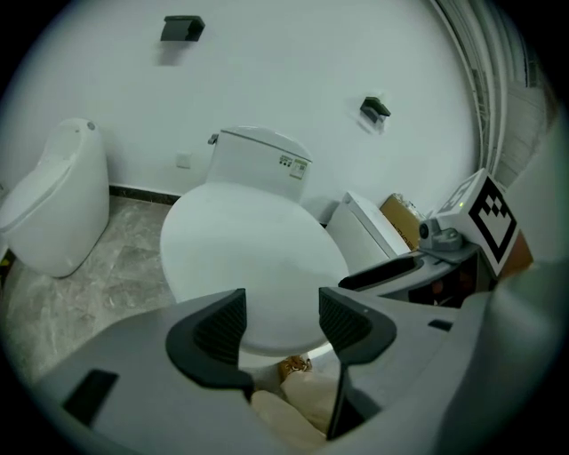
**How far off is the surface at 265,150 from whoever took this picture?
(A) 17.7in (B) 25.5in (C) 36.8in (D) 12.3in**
(A) 17.7in

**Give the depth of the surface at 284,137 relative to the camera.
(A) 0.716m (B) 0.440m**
(B) 0.440m

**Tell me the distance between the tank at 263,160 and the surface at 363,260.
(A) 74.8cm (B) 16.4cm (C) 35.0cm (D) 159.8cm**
(A) 74.8cm

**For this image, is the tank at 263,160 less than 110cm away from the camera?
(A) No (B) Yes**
(B) Yes

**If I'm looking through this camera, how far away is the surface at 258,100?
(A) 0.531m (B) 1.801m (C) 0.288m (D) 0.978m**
(A) 0.531m

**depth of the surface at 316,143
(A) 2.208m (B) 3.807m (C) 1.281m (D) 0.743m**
(D) 0.743m

